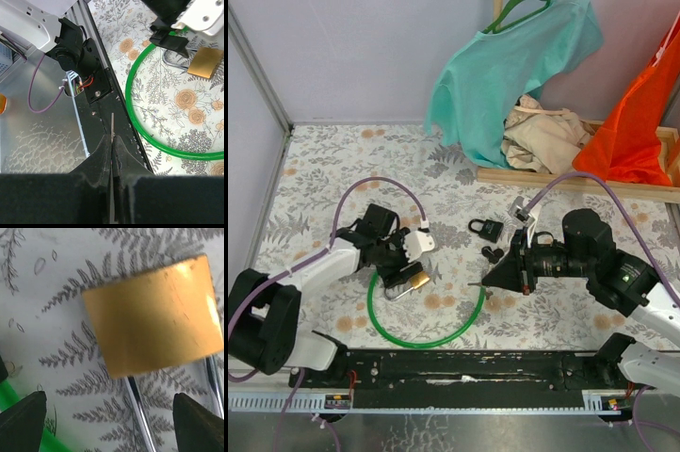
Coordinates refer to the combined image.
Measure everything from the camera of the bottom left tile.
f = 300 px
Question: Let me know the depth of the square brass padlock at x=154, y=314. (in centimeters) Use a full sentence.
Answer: The square brass padlock at x=154, y=314 sits 13.3 cm from the camera.

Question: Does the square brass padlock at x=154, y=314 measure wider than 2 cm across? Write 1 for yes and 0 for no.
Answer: 1

